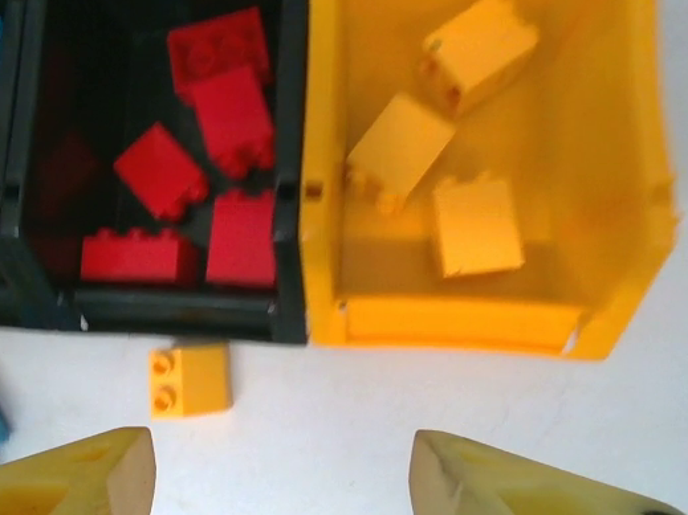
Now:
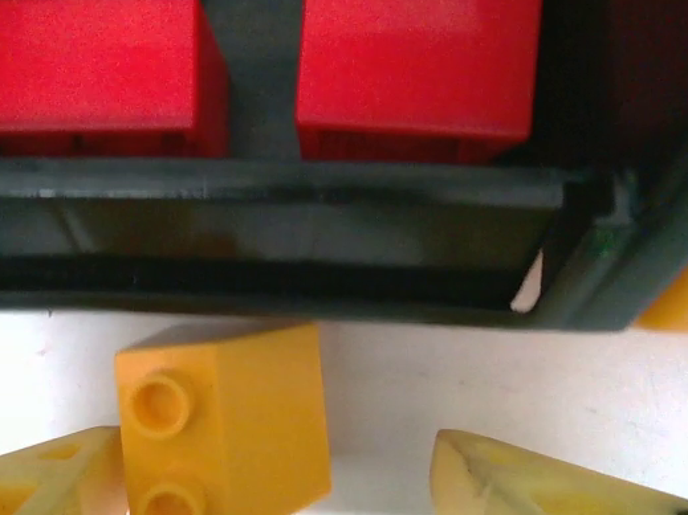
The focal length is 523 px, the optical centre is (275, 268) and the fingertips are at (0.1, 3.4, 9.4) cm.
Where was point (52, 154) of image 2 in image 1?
[133, 284]
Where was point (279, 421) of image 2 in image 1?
[203, 377]
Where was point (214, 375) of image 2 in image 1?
[179, 359]
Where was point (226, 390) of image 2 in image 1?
[184, 363]
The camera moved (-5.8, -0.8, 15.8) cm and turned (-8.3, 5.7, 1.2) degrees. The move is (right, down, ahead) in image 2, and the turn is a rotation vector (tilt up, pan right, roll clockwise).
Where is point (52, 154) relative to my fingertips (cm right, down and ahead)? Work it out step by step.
Same point in image 1: (133, 284)
Lens distortion: small
With the camera's turn undone = (133, 284) rotated by (8.3, -5.7, -1.2) degrees = (74, 211)
Disparity in y = 211 - 154 = 57 px
Pixels from centre = 211 - 268 = -57 px
Depth = (focal length × move down - pixels from centre × move ahead) / disparity = (523 × (-0.8) - (-57) × 15.8) / 57 = (-418.4 - (-900.6)) / 57 = 482.2 / 57 = 8.5 cm
Right of the camera = (x - centre x) × depth / focal length = (52 - 275) × 8.5 / 523 = -3.6 cm
Down from the camera = (y - centre y) × depth / focal length = (154 - 268) × 8.5 / 523 = -1.9 cm
From the fingertips = (right, down, depth) - fingertips = (-3.6, -1.9, 8.5) - (0.1, 3.4, 9.4) = (-3.7, -5.3, -0.9) cm
Between the fingers? no
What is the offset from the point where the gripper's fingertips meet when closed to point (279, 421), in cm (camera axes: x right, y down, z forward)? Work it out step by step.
Same point in image 1: (203, 377)
Lens distortion: small
With the camera's turn undone = (203, 377) rotated by (8.3, -5.7, -1.2) degrees = (152, 303)
Disparity in x = 152 - 279 = -127 px
Pixels from centre = 152 - 275 = -123 px
Depth = (focal length × move right - pixels from centre × move ahead) / disparity = (523 × (-5.8) - (-123) × 15.8) / (-127) = (-3033.4 - (-1943.4)) / (-127) = -1090 / (-127) = 8.6 cm
Right of the camera = (x - centre x) × depth / focal length = (279 - 275) × 8.6 / 523 = 0.1 cm
Down from the camera = (y - centre y) × depth / focal length = (421 - 268) × 8.6 / 523 = 2.5 cm
From the fingertips = (right, down, depth) - fingertips = (0.1, 2.5, 8.6) - (0.1, 3.4, 9.4) = (0.0, -0.9, -0.8) cm
Between the fingers? maybe
